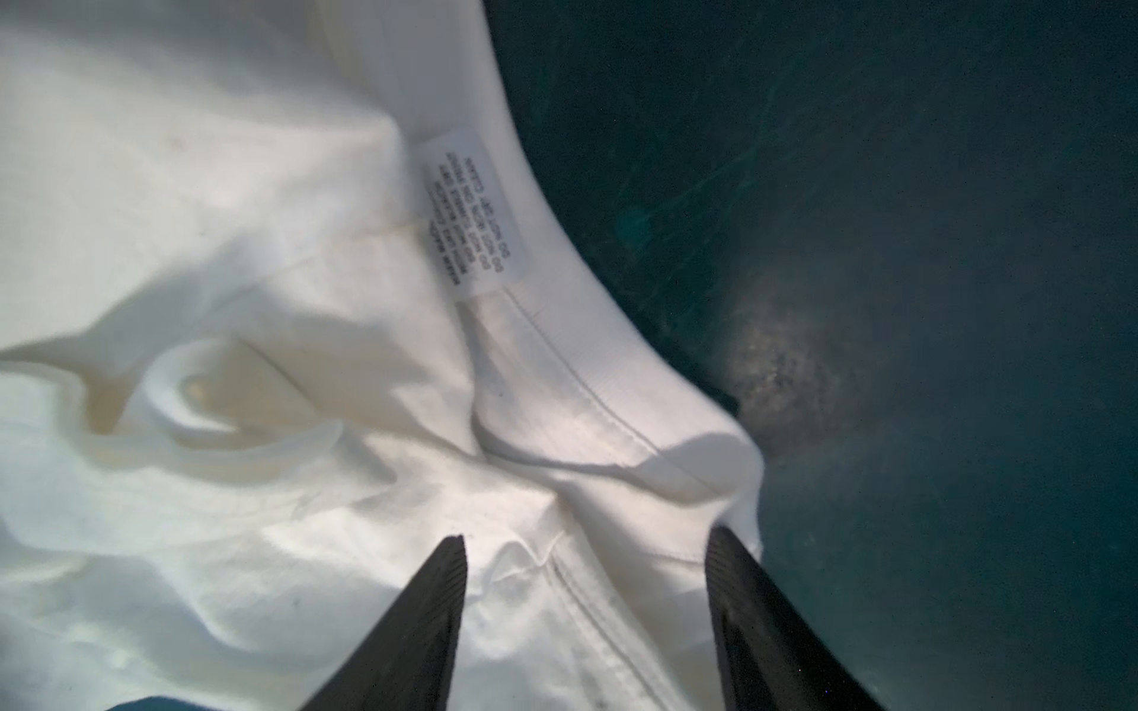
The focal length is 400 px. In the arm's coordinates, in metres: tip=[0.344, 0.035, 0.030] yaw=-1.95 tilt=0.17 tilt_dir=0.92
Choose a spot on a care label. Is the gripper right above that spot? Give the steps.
Care label: at (476, 240)
Where the gripper would land: (570, 537)
Gap right in the picture ≈ -0.022 m
Gap up in the picture ≈ 0.068 m
Picture right, in the arm's axes = (cos(yaw), sin(yaw)) = (cos(-1.95), sin(-1.95)) = (-0.370, -0.929)
Picture up, in the arm's axes = (-sin(yaw), cos(yaw)) = (0.929, -0.370)
Move = gap right × picture right + gap up × picture up = -0.022 × (-0.370, -0.929) + 0.068 × (0.929, -0.370) = (0.071, -0.005) m
New position = tip + move = (0.344, 0.035) + (0.071, -0.005) = (0.415, 0.030) m
Length of the move = √(0.071² + (-0.005)²) = 0.071 m
Lined up (within 0.02 m)? 0.071 ≥ 0.02, so no
